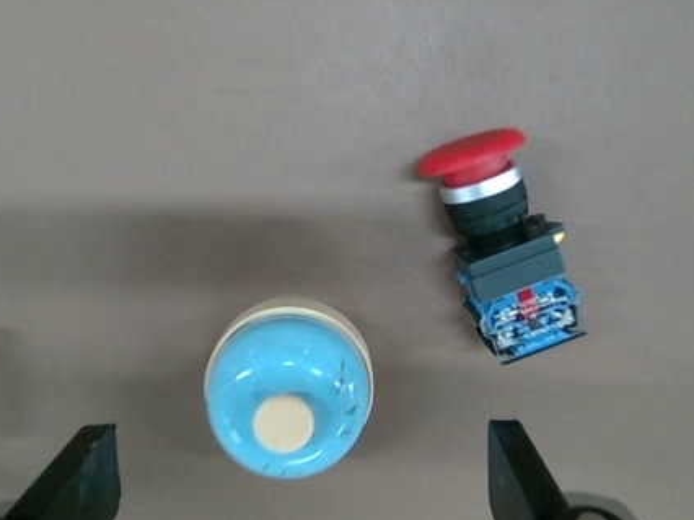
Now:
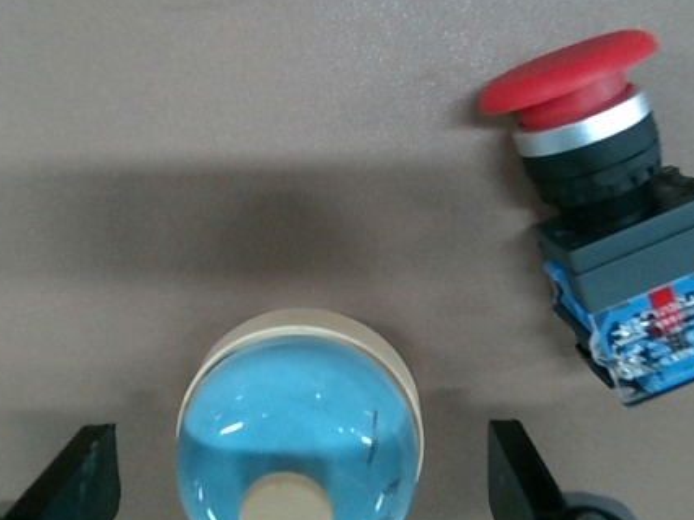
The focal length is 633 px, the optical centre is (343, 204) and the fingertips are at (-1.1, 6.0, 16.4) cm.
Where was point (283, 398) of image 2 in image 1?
[283, 351]
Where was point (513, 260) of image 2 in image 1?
[439, 271]
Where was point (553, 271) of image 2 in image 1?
[461, 277]
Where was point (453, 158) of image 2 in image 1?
[401, 201]
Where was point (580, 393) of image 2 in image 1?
[480, 363]
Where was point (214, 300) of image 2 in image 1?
[233, 293]
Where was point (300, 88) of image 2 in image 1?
[302, 149]
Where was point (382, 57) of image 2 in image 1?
[357, 132]
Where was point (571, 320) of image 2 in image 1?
[472, 310]
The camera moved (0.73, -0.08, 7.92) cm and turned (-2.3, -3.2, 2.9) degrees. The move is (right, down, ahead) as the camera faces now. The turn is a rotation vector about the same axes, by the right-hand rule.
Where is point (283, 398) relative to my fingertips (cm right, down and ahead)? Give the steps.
In image 1: (283, 351)
Lens distortion: small
Without the rotation = (283, 351) rotated by (2.3, 3.2, -2.9) degrees = (326, 326)
Parallax in y = 326 − 398 = -72 px
Pixels from centre = 326 − 204 = 122 px
Depth = (focal length × move down − pixels from centre × move ahead) / parallax = (633 × (-0.08) − 122 × 7.92) / (-72) = (-50.64 − 966.24) / (-72) = -1016.88 / (-72) = 14.1 cm
Right of the camera = (x − centre x) × depth / focal length = (283 − 343) × 14.1 / 633 = -1.3 cm
Down from the camera = (y − centre y) × depth / focal length = (398 − 204) × 14.1 / 633 = 4.3 cm
Offset = (right, down, depth) − fingertips = (-1.3, 4.3, 14.1) − (-1.1, 6.0, 16.4) = (-0.2, -1.7, -2.3) cm
If I closed now, would that point be between the fingertips? no
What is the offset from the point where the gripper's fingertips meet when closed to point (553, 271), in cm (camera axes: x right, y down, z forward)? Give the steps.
In image 1: (461, 277)
Lens distortion: small
Without the rotation = (461, 277) rotated by (2.3, 3.2, -2.9) degrees = (500, 245)
Parallax in x = 500 − 553 = -53 px
Pixels from centre = 500 − 343 = 157 px
Depth = (focal length × move right − pixels from centre × move ahead) / parallax = (633 × 0.73 − 157 × 7.92) / (-53) = (462.09 − 1243.44) / (-53) = -781.35 / (-53) = 14.7 cm
Right of the camera = (x − centre x) × depth / focal length = (553 − 343) × 14.7 / 633 = 4.9 cm
Down from the camera = (y − centre y) × depth / focal length = (271 − 204) × 14.7 / 633 = 1.6 cm
Offset = (right, down, depth) − fingertips = (4.9, 1.6, 14.7) − (-1.1, 6.0, 16.4) = (6.0, -4.4, -1.7) cm
If I closed now, would that point be between the fingertips? no
